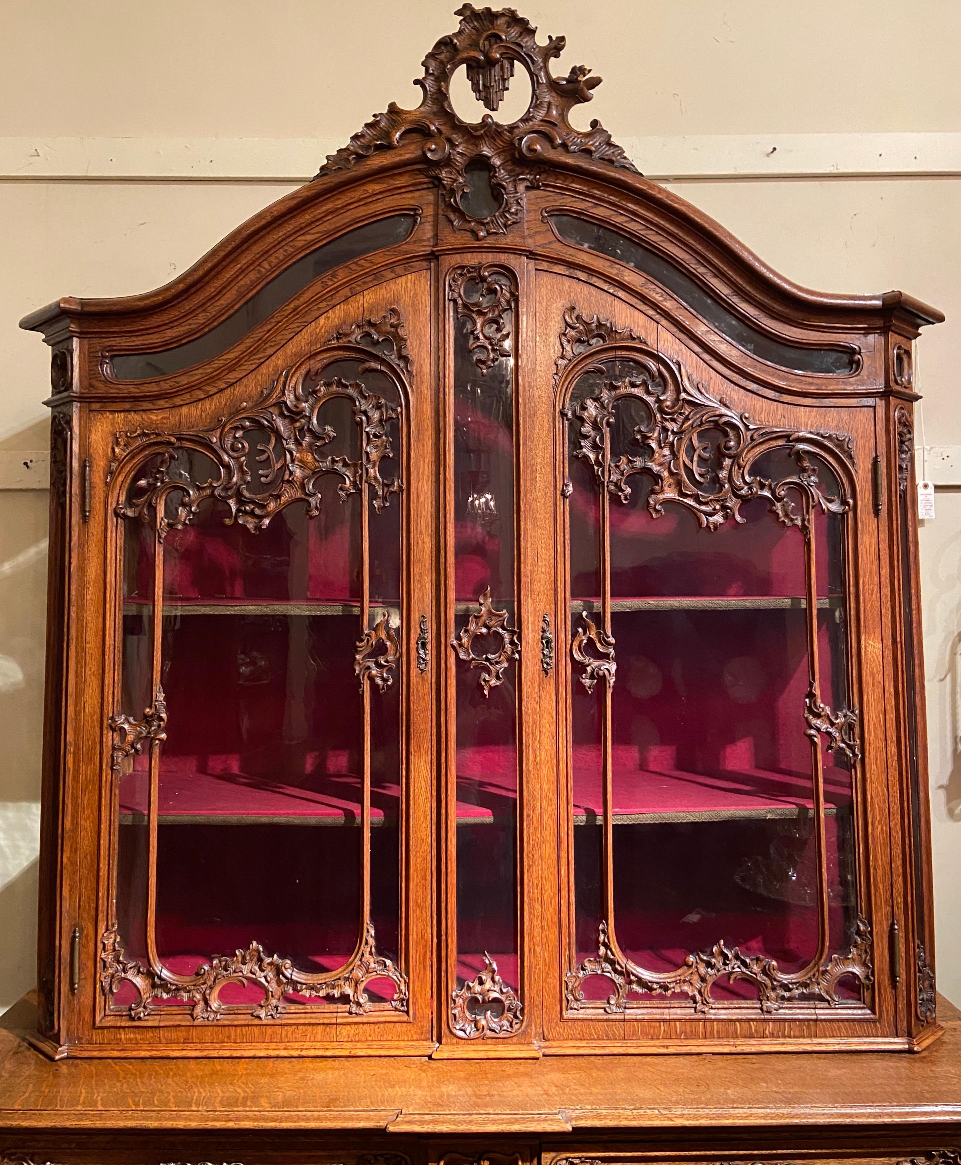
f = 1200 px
**Exceeds 1 metre in width: the carved door panel at (701, 690)?**
No.

**Could you work out the distance between the curved glass pane at (265, 301) and the pierced scrollwork at (247, 973)?**
It's about 1.03 metres.

**Estimate depth: the curved glass pane at (265, 301).**
Close to 1.86 metres.

**Compute the depth of the pierced scrollwork at (247, 973) in camera coordinates.**
Somewhere near 1.81 metres.

